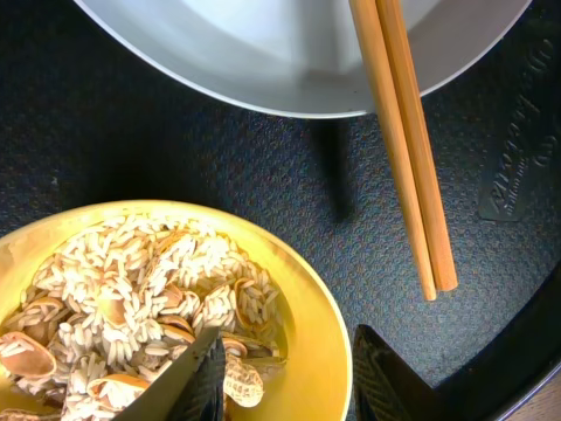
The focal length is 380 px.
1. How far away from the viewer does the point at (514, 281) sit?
Around 18.9 cm
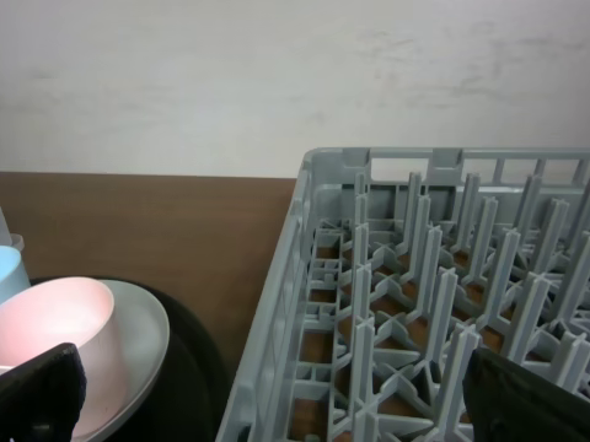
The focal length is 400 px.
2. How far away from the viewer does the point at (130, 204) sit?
Around 58.2 cm
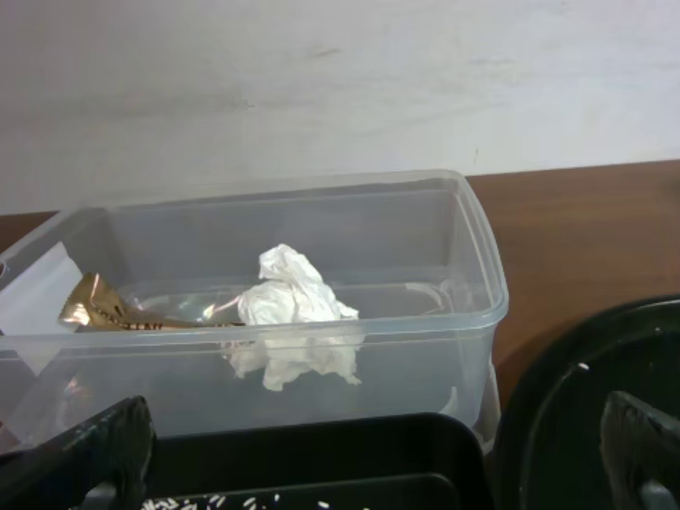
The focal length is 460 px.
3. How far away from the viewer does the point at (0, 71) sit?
Around 57.1 cm
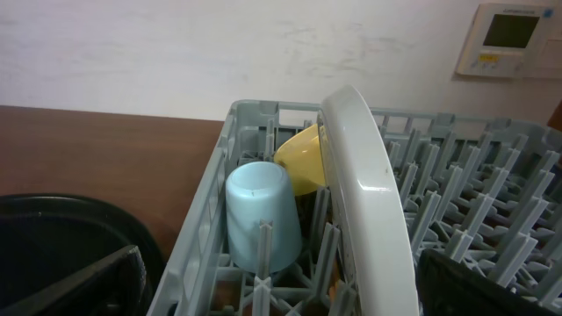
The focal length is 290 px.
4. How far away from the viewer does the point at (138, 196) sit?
Around 38.8 cm
